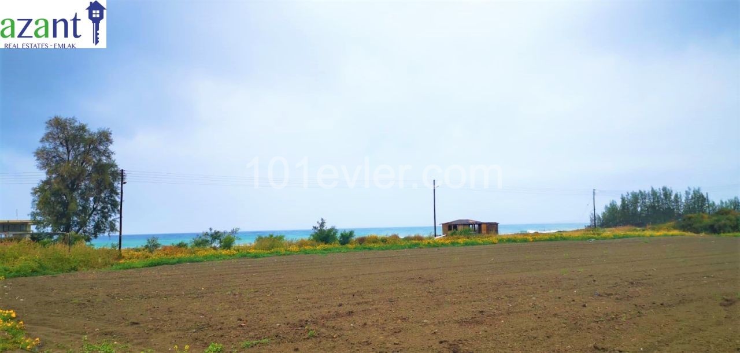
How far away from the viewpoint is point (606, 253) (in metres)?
22.0

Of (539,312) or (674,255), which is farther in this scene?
(674,255)

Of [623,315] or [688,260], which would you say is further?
[688,260]

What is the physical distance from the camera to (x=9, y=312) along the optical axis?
8.38m

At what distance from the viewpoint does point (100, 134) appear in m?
37.0

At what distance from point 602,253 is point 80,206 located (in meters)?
38.4

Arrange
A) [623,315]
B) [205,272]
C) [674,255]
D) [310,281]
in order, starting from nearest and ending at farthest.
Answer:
[623,315] → [310,281] → [205,272] → [674,255]

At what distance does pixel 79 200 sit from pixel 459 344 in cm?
3839

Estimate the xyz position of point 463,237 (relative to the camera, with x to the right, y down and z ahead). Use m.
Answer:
(9.12, 5.98, 42.03)

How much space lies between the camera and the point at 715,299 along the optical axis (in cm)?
983

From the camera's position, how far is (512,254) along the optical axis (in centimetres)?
2253

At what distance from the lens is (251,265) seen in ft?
63.2

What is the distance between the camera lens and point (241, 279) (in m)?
14.1

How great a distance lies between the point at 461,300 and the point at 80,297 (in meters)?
9.53

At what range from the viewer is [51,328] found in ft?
26.0

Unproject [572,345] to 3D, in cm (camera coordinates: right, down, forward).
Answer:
(310, 259, 659)

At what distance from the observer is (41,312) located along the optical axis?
9.19 metres

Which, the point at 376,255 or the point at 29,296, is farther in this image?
the point at 376,255

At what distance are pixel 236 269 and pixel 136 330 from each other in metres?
9.90

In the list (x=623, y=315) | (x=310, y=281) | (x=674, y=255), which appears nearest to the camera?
(x=623, y=315)

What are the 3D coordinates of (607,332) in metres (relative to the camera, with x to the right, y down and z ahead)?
(4.02, 2.64, 7.28)

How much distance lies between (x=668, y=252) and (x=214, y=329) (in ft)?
77.5

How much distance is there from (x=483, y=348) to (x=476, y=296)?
3.97 meters
